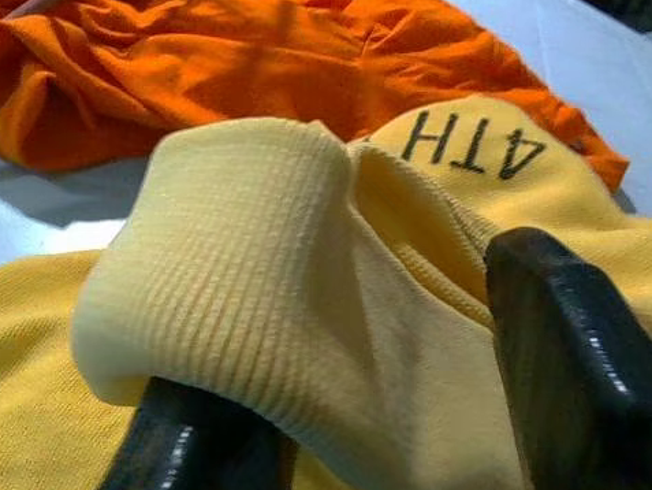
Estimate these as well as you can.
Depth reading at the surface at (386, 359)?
7.9 cm.
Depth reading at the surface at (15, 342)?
16.0 cm.
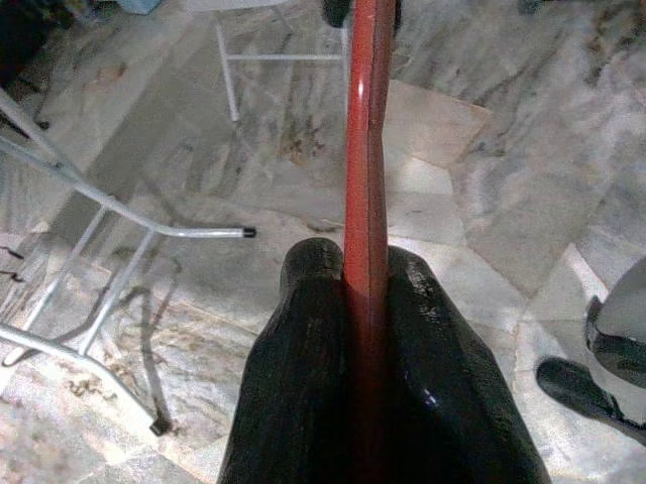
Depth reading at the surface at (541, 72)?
98.6 cm.
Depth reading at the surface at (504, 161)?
90.6 cm.
